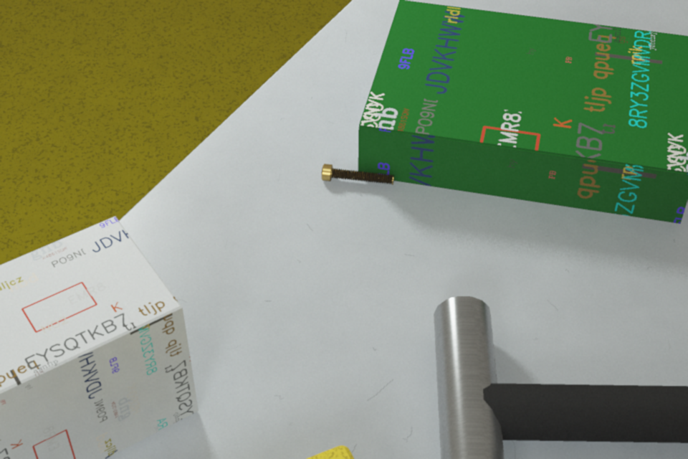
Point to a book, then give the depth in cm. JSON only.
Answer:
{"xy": [531, 110], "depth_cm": 60.6}

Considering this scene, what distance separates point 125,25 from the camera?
2124 mm

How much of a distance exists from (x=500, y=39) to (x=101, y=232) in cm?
27.5

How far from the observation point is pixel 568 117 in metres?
0.602

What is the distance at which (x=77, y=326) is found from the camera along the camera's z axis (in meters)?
0.453

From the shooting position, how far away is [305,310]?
1.820 ft

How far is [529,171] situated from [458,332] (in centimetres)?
12.1

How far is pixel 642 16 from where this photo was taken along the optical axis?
72.7 cm

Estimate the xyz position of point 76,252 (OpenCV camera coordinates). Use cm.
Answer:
(-11.3, 1.0, 48.2)

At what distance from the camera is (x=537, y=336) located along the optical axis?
1.783ft

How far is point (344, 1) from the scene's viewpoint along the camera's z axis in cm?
218.0

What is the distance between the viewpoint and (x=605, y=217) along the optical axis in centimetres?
60.0

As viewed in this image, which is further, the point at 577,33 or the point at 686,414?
the point at 577,33

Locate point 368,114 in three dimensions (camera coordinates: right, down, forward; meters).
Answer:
(0.013, -0.061, 0.604)

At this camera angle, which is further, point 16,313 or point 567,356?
point 567,356

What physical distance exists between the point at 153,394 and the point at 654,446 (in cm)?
22.0

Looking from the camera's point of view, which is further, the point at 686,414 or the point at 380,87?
the point at 380,87

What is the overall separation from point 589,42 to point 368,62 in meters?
0.133
